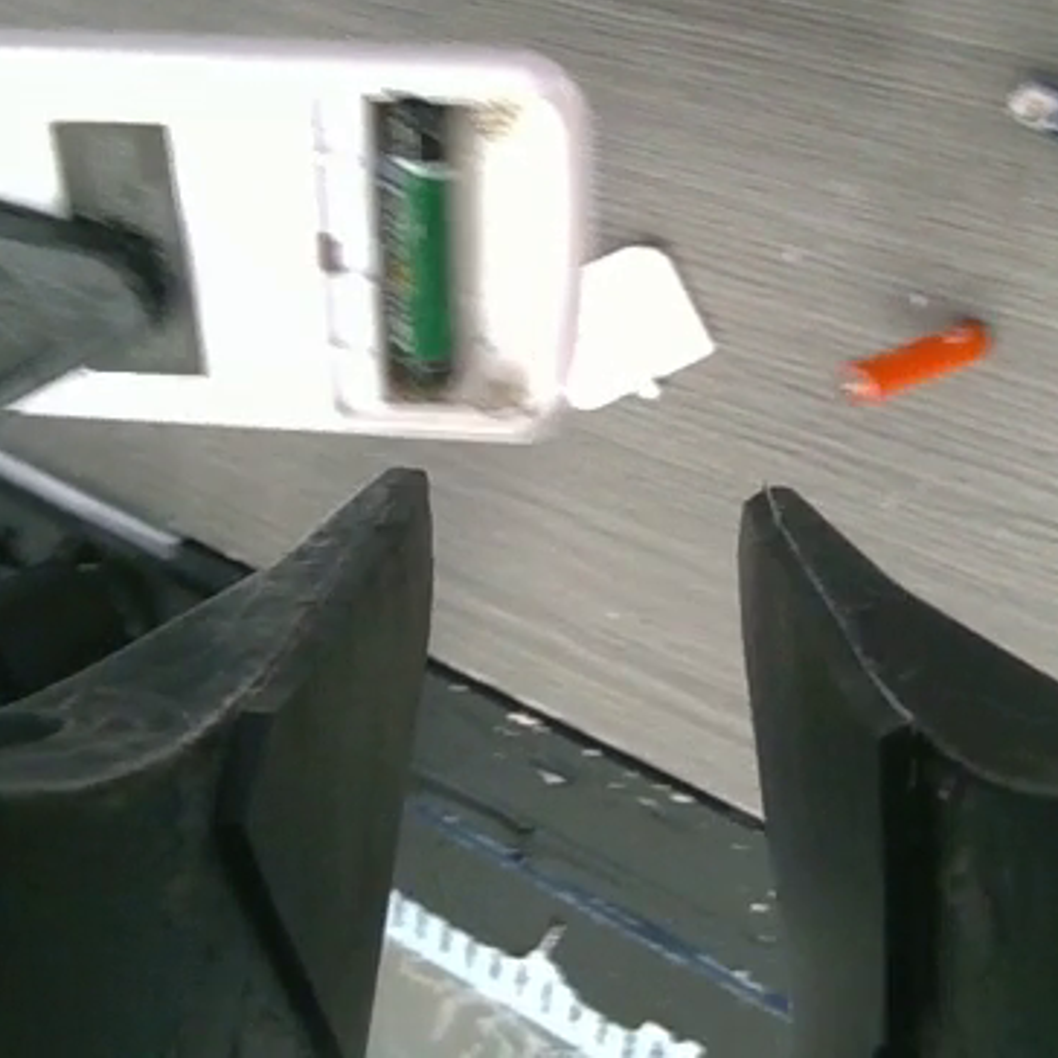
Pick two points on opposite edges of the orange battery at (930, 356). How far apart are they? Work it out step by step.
True span ~ 3.9 cm
Endpoints: (844, 391), (990, 333)
Apparent span = sqrt((990 - 844)**2 + (391 - 333)**2) = 157 px
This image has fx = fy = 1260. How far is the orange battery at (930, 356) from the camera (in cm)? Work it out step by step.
Depth = focal length * true span / apparent span = 1260 * 3.9 / 157 = 31.3 cm
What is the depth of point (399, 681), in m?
0.14
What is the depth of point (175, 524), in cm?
47.9
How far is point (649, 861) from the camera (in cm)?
41.1
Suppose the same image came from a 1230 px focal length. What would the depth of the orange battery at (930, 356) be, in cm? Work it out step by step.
Depth = focal length * true span / apparent span = 1230 * 3.9 / 157 = 30.6 cm
